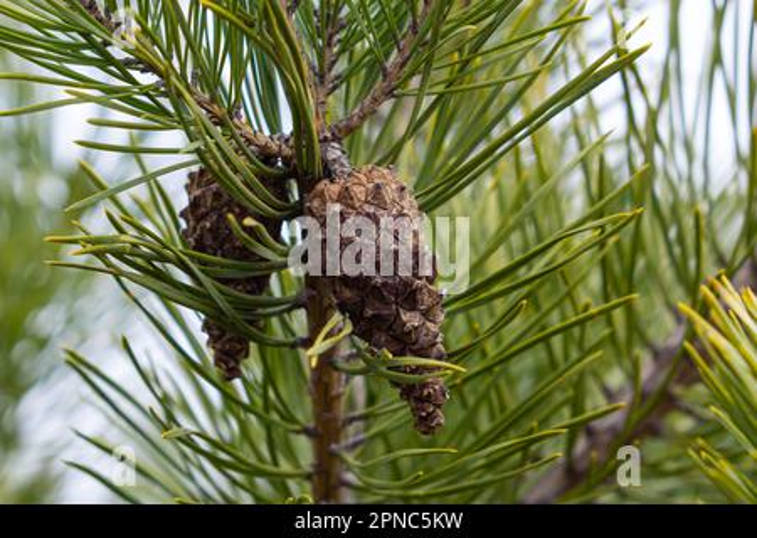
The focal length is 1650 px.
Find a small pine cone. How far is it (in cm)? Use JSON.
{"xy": [391, 295], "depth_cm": 28.8}
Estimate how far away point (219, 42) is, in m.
0.29
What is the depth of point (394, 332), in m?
0.29
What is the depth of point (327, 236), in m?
0.29
